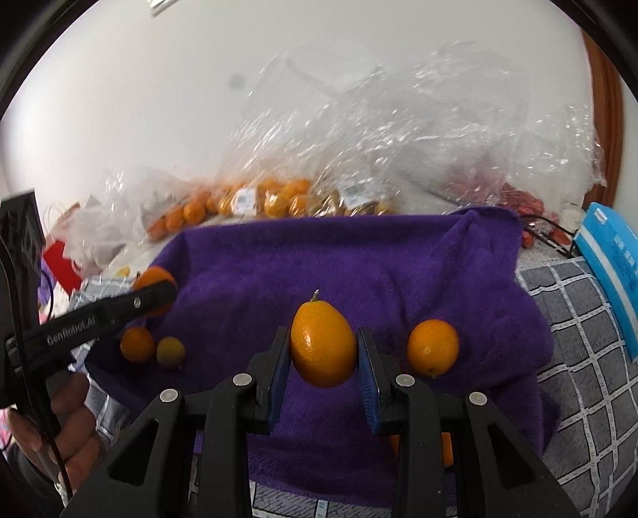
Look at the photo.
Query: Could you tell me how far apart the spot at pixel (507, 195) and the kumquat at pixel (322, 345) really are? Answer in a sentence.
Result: It's about 0.267 m.
